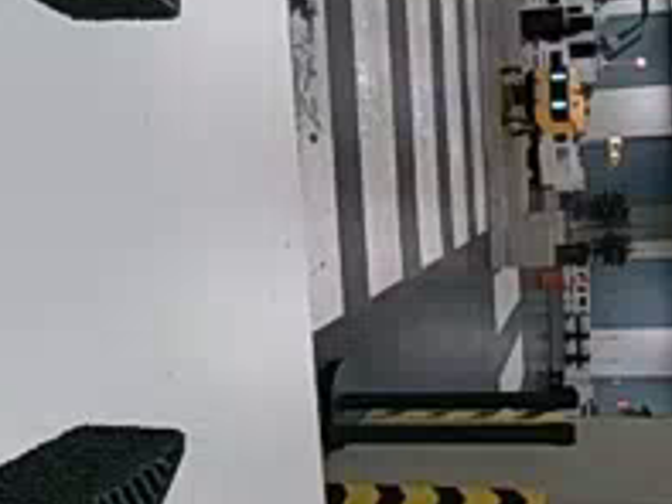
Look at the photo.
Kindly provide the distance between the point at (356, 335) and the point at (387, 475). (in meters) Round it. Tell me briefly.
Just about 0.7 m.
Depth of the point at (356, 335) from the viewer in meters? Round it. Tell me briefly.
Somewhere near 3.0 m.
Tell me if the point at (387, 475) is nearer to the camera than 5 m. (yes/no)
Yes
I want to know how far the point at (608, 481) is from the camera. (in meters) Round it. Tell me briefly.
Around 2.3 m.
